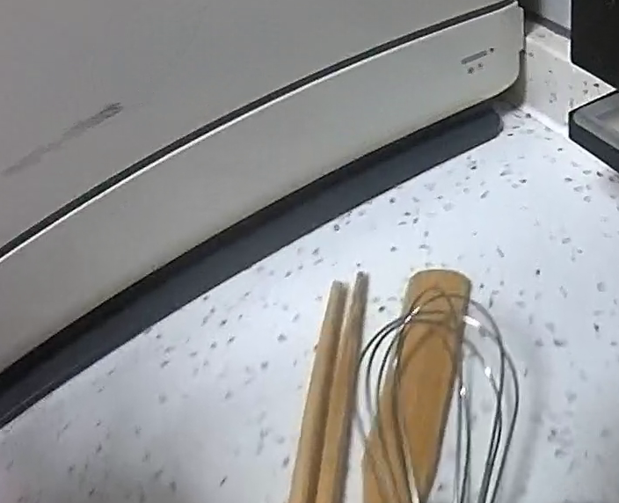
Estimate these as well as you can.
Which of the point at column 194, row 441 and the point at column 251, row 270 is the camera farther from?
point at column 251, row 270
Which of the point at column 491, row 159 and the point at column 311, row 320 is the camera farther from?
point at column 491, row 159
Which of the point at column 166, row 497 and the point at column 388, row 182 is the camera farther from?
point at column 388, row 182
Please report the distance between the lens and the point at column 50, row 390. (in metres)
0.257
